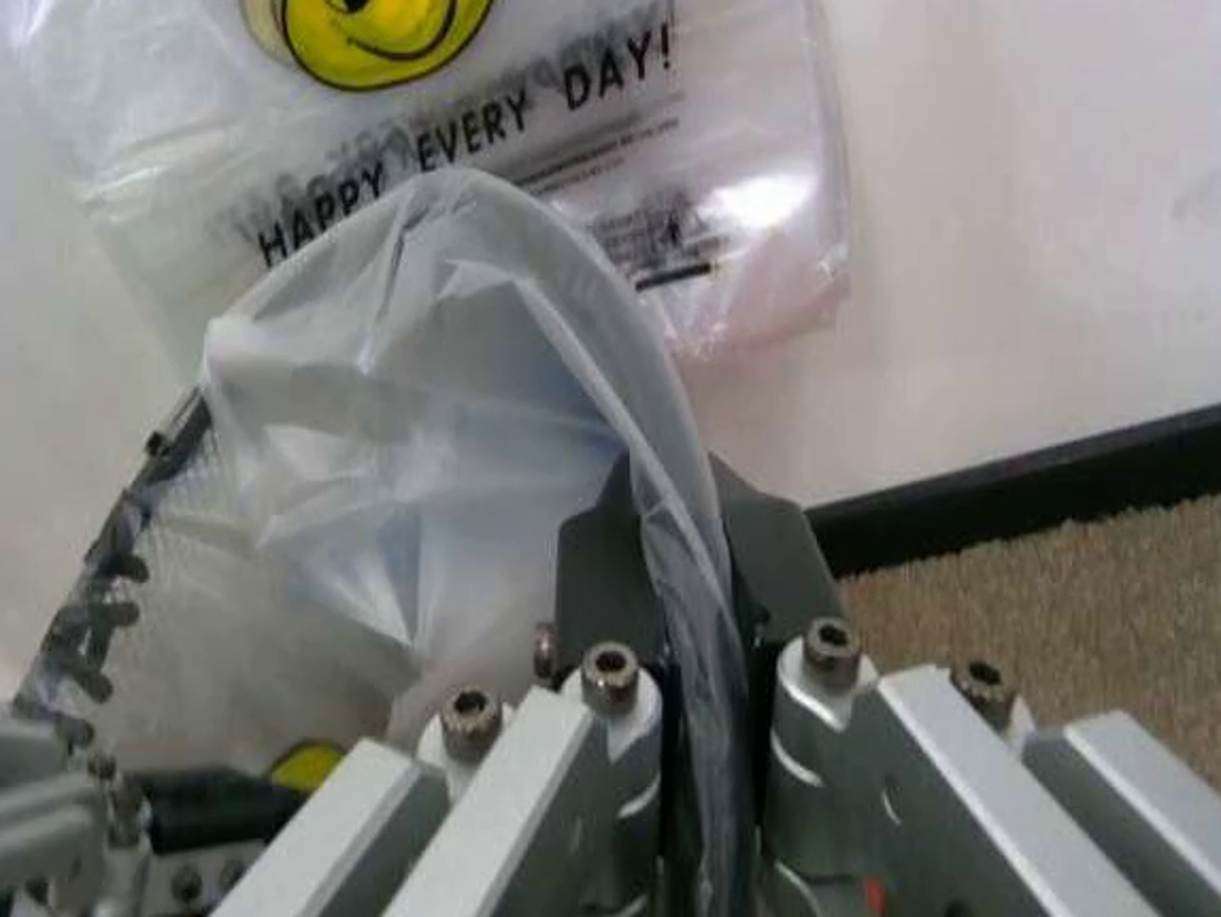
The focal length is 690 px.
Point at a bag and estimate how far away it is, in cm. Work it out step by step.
Pixel: (235, 109)
Edges: (69, 169), (841, 169)
Span in the image = 841 - 69 = 772 px
True span ≈ 35.5 cm
Depth = focal length * true span / span in the image = 690 * 35.5 / 772 = 31.7 cm
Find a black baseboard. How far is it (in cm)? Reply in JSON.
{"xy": [1213, 449], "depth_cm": 39.2}
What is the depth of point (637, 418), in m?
0.11
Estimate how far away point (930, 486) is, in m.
0.43
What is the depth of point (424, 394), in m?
0.15
